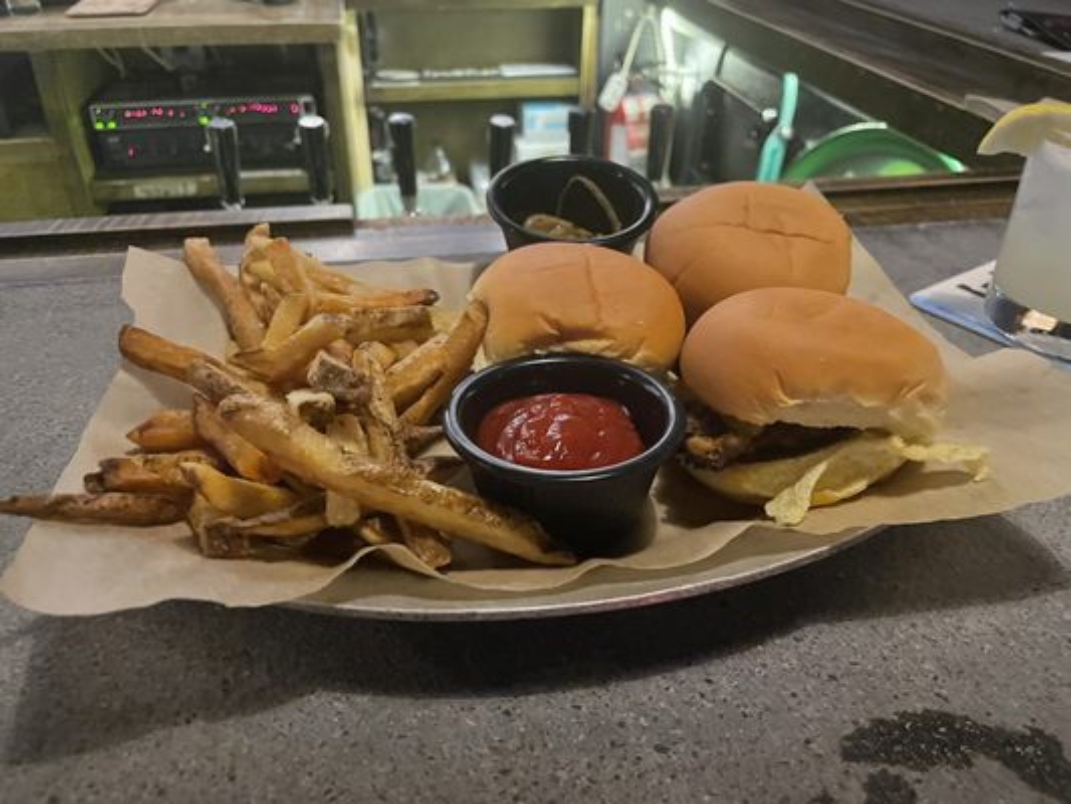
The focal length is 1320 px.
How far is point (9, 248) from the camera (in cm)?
61.0
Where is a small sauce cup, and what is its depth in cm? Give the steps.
Pixel: (571, 491)
Edge pixels: (451, 396), (652, 481)
Size in pixels = sqrt((652 - 451)**2 + (481 - 396)**2) = 218 px
Actual size ~ 6.7 cm
Distance from the camera = focal length * actual size / size in pixels = 1320 * 6.7 / 218 = 40.6 cm
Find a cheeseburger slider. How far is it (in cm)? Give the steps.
Pixel: (810, 400)
Edge pixels: (690, 392), (983, 453)
Size in pixels = sqrt((983 - 690)**2 + (453 - 392)**2) = 299 px
Actual size ~ 9.7 cm
Distance from the camera = focal length * actual size / size in pixels = 1320 * 9.7 / 299 = 42.8 cm
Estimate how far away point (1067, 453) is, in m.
0.43
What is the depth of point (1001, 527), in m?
0.45
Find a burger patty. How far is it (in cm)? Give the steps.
Pixel: (748, 441)
Edge pixels: (686, 439), (854, 433)
Size in pixels = sqrt((854 - 686)**2 + (439 - 433)**2) = 168 px
Actual size ~ 5.5 cm
Distance from the camera = focal length * actual size / size in pixels = 1320 * 5.5 / 168 = 43.2 cm
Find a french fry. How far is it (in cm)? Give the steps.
Pixel: (384, 481)
Edge pixels: (220, 409), (573, 561)
Size in pixels = sqrt((573 - 220)**2 + (561 - 409)**2) = 384 px
Actual size ~ 10.8 cm
Distance from the camera = focal length * actual size / size in pixels = 1320 * 10.8 / 384 = 37.1 cm
